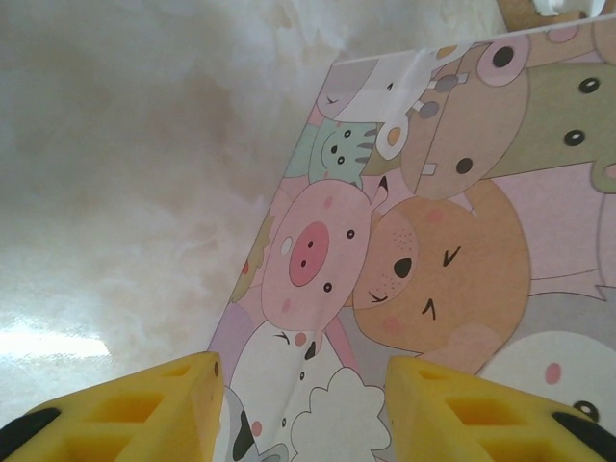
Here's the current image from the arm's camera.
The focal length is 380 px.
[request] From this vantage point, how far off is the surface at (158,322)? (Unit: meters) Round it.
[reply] 0.16 m
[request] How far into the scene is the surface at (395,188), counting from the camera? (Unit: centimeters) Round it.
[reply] 14 cm
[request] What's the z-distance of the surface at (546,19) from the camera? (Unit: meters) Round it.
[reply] 0.30 m
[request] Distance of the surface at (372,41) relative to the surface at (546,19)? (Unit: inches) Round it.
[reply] 7 in
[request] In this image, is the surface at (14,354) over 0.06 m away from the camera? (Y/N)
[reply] Y
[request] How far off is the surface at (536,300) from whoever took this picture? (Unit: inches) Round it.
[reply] 4 in
